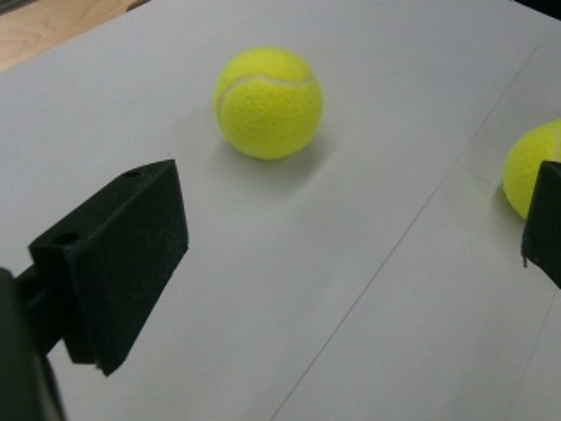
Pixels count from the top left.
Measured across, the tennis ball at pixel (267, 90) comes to 0.062m.
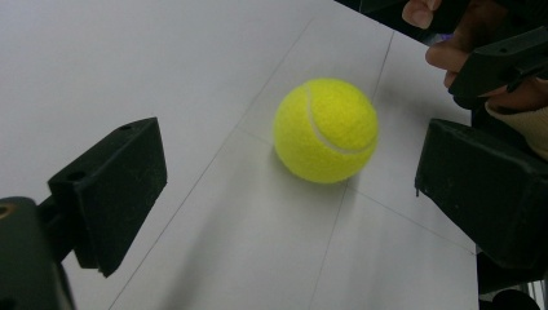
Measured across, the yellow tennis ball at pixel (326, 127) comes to 0.060m.
